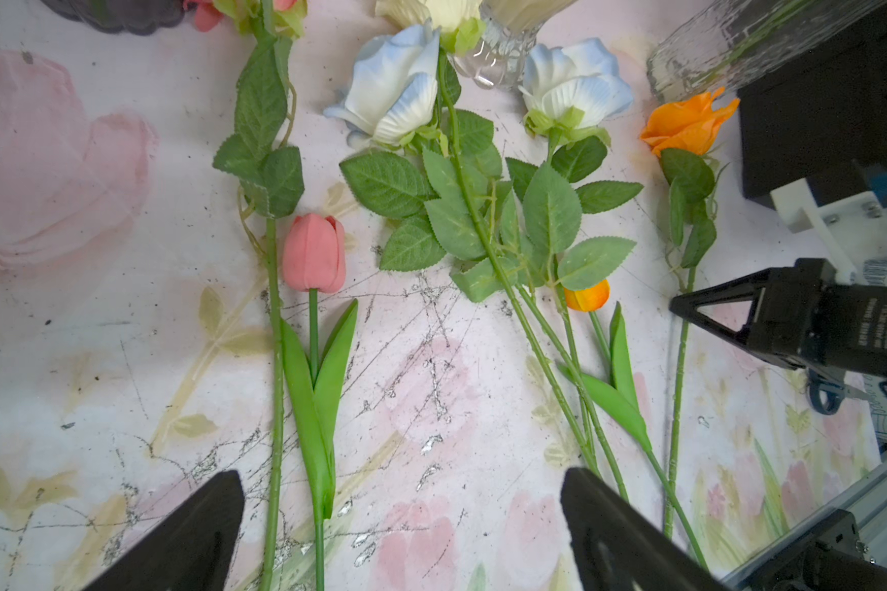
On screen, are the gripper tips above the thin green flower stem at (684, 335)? no
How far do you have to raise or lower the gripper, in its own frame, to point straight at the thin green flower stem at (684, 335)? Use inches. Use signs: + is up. -3.8
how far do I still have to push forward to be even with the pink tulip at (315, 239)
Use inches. 4.8
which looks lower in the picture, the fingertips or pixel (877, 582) pixel (877, 582)
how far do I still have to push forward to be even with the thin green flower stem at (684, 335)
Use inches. 8.8
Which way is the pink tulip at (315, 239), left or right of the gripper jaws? left
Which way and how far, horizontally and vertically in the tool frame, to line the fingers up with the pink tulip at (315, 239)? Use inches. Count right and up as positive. (-1.9, 1.1)
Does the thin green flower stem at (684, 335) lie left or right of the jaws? right
